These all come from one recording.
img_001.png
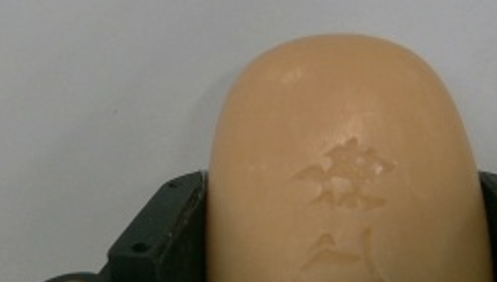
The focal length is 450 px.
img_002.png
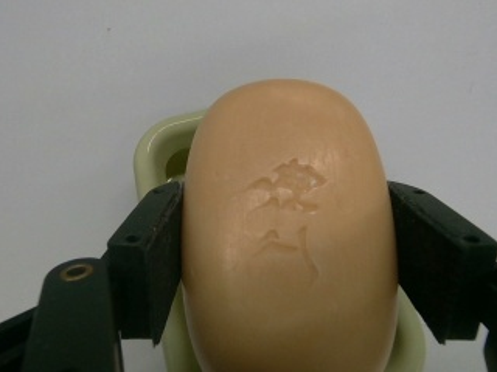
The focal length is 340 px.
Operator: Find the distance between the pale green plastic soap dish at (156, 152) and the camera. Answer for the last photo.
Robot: From the lens, the pale green plastic soap dish at (156, 152) is about 138 mm away.
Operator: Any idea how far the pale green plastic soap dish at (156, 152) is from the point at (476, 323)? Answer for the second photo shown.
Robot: Straight-line distance, the pale green plastic soap dish at (156, 152) to the point at (476, 323): 117 mm.
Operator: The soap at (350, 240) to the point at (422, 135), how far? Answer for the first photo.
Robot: The direct distance between the soap at (350, 240) and the point at (422, 135) works out to 22 mm.
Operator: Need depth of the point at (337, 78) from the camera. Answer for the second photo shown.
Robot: The range from the camera to the point at (337, 78) is 188 mm.
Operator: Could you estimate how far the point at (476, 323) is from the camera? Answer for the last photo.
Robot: The range from the camera to the point at (476, 323) is 68 mm.
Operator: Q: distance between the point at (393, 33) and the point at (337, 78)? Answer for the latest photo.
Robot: Taking depth into account, the point at (393, 33) and the point at (337, 78) are 50 mm apart.
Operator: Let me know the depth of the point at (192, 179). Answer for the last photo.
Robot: The point at (192, 179) has a depth from the camera of 80 mm.
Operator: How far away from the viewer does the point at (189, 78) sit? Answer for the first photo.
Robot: Relative to the camera, the point at (189, 78) sits at a depth of 127 mm.
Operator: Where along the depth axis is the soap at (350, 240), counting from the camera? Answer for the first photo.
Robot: Measured from the camera, the soap at (350, 240) is 67 mm away.
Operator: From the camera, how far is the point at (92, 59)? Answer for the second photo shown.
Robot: In camera coordinates, the point at (92, 59) has a depth of 196 mm.
